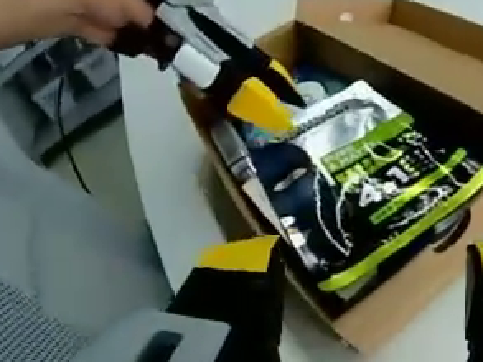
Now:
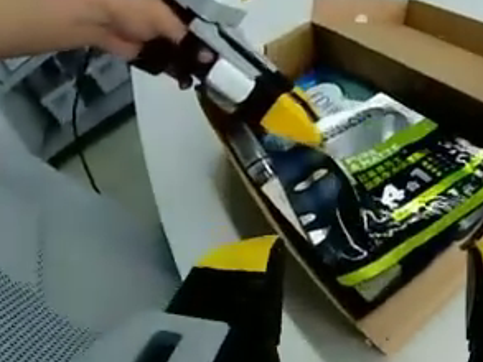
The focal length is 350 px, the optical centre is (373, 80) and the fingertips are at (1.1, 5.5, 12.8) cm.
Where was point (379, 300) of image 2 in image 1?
[355, 300]
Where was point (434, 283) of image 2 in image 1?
[410, 286]
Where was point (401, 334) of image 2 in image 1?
[378, 335]
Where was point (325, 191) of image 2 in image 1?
[304, 191]
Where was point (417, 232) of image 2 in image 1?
[395, 235]
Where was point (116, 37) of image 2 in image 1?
[90, 25]
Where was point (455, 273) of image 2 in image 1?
[434, 276]
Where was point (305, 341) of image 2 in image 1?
[293, 342]
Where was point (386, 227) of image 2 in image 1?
[363, 230]
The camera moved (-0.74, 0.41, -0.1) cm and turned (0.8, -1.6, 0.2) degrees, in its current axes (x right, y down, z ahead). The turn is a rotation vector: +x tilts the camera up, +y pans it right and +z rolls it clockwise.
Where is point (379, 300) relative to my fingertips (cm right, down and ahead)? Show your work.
Same point in image 1: (355, 300)
Lens distortion: too large to triangulate
Depth by eye ≈ 15.4 cm
Right of the camera ≈ 0.3 cm
Down from the camera ≈ 11.3 cm
Offset = (right, down, depth) − fingertips = (0.3, 11.3, 15.4) − (1.1, 5.5, 12.8) = (-0.8, 5.8, 2.6) cm
Between the fingers? no
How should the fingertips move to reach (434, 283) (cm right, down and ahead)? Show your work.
Same point in image 1: (410, 286)
Lens distortion: too large to triangulate
Depth by eye ≈ 15.5 cm
Right of the camera ≈ 3.1 cm
Down from the camera ≈ 10.4 cm
Offset = (right, down, depth) − fingertips = (3.1, 10.4, 15.5) − (1.1, 5.5, 12.8) = (2.0, 4.9, 2.7) cm
Between the fingers? no
